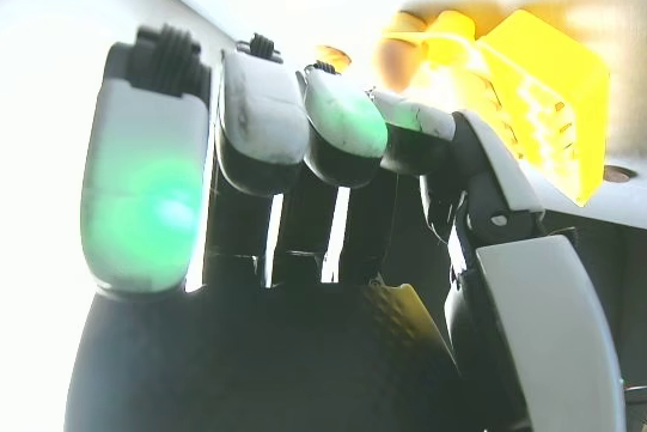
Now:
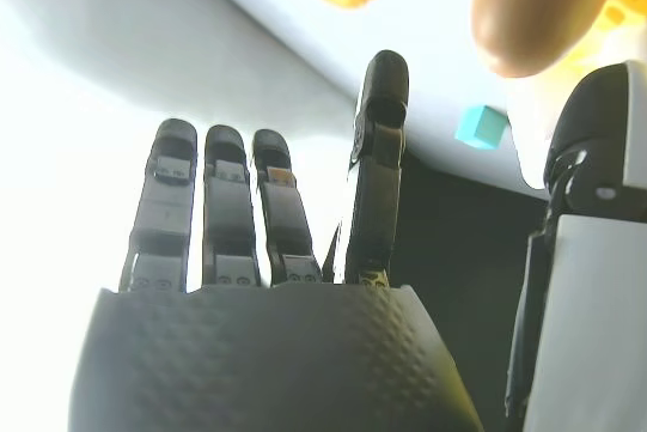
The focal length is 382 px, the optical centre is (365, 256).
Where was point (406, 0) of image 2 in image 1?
[365, 66]
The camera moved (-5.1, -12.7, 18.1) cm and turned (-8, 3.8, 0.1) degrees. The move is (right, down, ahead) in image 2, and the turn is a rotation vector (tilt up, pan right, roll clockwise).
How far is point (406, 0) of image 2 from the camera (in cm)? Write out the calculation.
Match in image 1: (365, 66)
Lens distortion: too large to triangulate
Depth: about 21.4 cm
